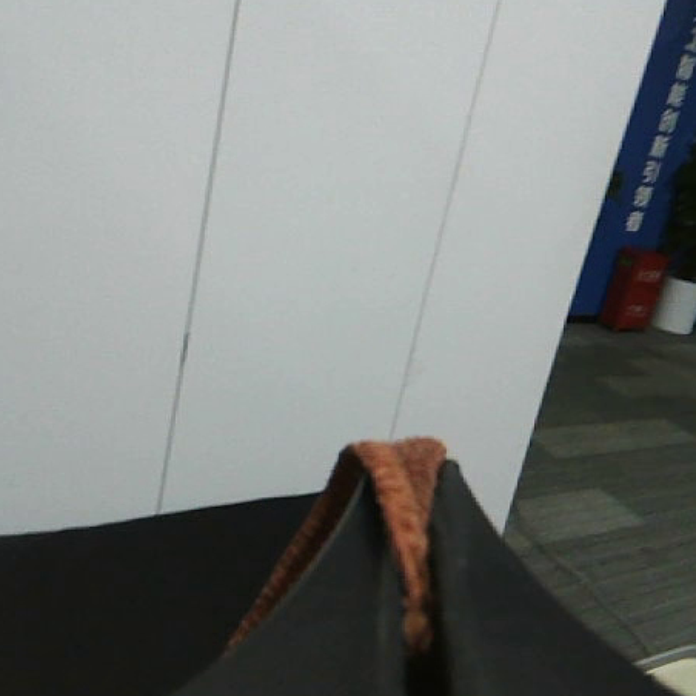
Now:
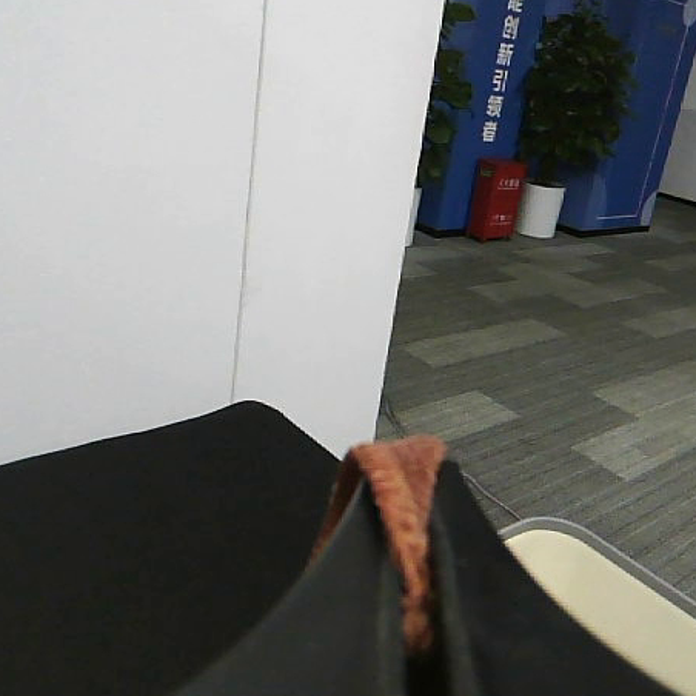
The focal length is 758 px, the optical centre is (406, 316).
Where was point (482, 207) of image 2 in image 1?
[619, 296]
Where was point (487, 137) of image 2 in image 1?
[631, 227]
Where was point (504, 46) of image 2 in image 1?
[659, 139]
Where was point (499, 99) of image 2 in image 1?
[648, 190]
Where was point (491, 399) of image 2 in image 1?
[614, 500]
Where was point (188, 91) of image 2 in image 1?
[391, 191]
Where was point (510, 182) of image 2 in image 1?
[651, 274]
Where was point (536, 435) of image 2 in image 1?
[661, 542]
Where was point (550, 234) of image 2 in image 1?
[688, 331]
